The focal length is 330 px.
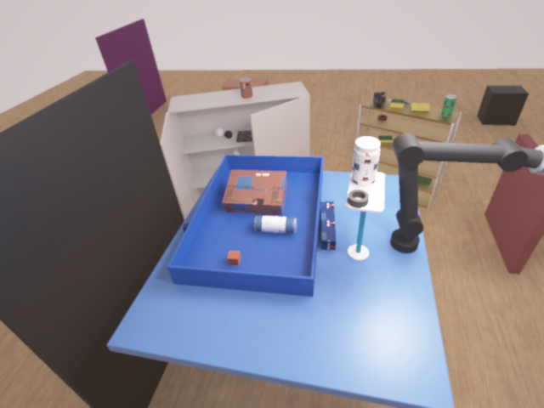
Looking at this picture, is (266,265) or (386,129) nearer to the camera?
(266,265)

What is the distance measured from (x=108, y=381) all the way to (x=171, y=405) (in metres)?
0.42

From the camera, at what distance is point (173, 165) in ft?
6.31

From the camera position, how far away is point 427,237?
7.406 ft

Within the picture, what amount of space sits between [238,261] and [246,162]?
51.4 centimetres

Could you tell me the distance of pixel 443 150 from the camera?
2.635ft

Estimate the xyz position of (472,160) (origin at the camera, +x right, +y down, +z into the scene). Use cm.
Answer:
(49.3, -10.8, 82.3)

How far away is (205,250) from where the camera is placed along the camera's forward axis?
1.05 metres

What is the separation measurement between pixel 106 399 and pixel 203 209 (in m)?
0.82

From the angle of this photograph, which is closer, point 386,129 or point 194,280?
point 194,280

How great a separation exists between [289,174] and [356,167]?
53.7 cm

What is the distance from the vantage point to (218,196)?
127.2 cm

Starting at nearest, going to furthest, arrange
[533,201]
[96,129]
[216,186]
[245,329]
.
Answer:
[245,329] → [96,129] → [216,186] → [533,201]

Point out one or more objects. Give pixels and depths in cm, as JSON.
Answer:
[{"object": "can", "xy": [275, 224], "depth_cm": 105.9}, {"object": "box", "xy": [256, 192], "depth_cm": 116.2}, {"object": "jar", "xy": [365, 161], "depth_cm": 81.1}]

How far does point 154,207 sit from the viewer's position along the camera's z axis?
1465 millimetres

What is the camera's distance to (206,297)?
3.009 feet

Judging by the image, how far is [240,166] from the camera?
139.0cm

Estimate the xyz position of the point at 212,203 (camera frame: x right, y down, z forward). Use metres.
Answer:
(-0.218, -0.002, 1.235)
